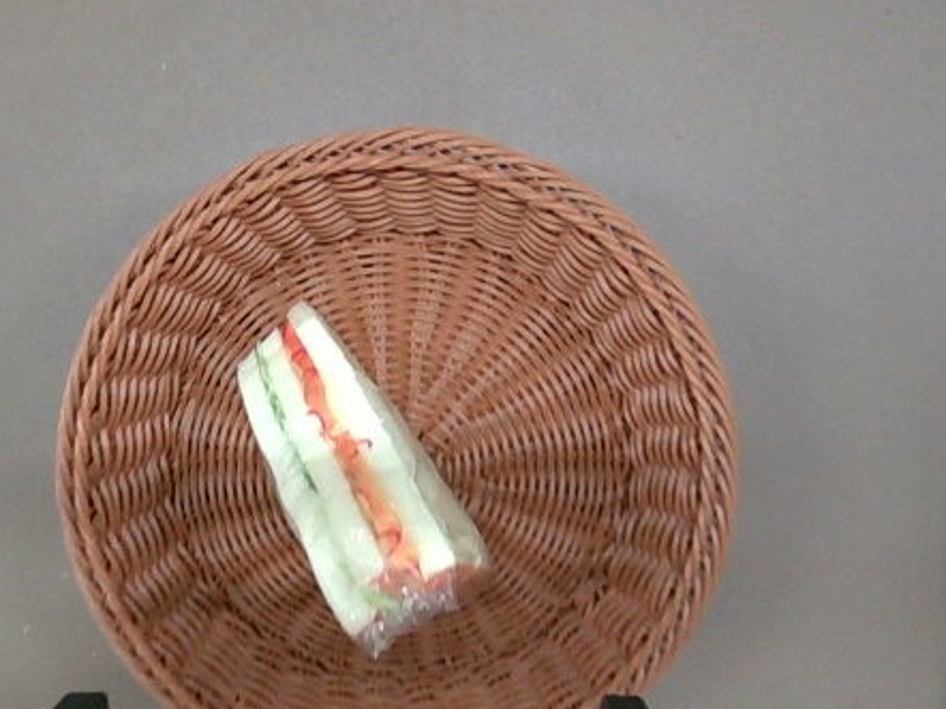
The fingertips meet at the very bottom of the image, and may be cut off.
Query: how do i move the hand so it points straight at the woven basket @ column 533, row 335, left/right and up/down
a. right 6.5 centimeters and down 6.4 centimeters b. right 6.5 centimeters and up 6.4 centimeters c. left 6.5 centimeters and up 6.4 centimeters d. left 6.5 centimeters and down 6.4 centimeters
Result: b. right 6.5 centimeters and up 6.4 centimeters
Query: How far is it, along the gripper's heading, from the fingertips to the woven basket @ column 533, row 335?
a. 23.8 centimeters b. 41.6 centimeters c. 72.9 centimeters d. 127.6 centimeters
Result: a. 23.8 centimeters
